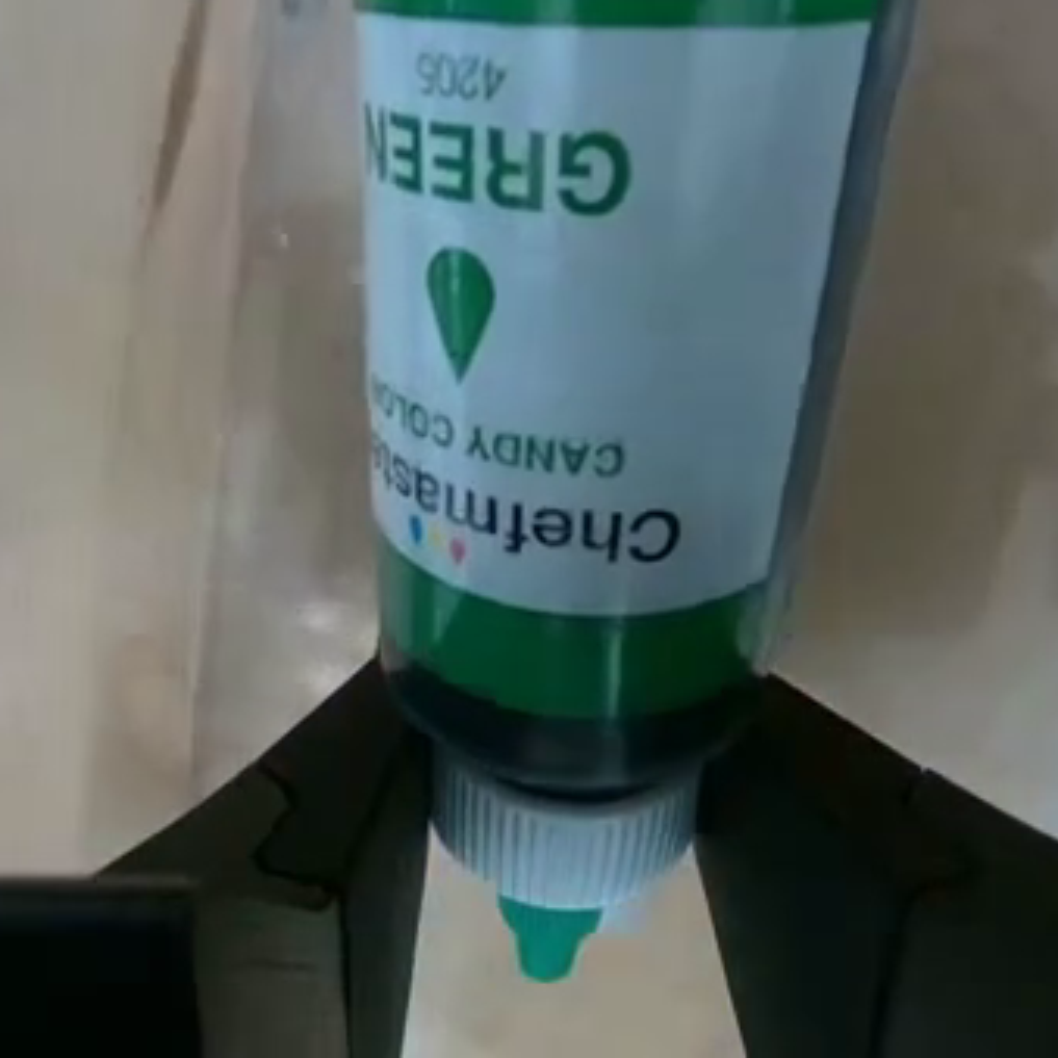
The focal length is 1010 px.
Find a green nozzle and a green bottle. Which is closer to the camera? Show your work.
Green nozzle: pixel (553, 931), depth ~ 9.2 cm
Green bottle: pixel (616, 138), depth ~ 5.6 cm
Comparison: 5.6 < 9.2
Closer: green bottle
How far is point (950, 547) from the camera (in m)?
0.10
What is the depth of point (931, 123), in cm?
8.7
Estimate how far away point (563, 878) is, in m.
0.09
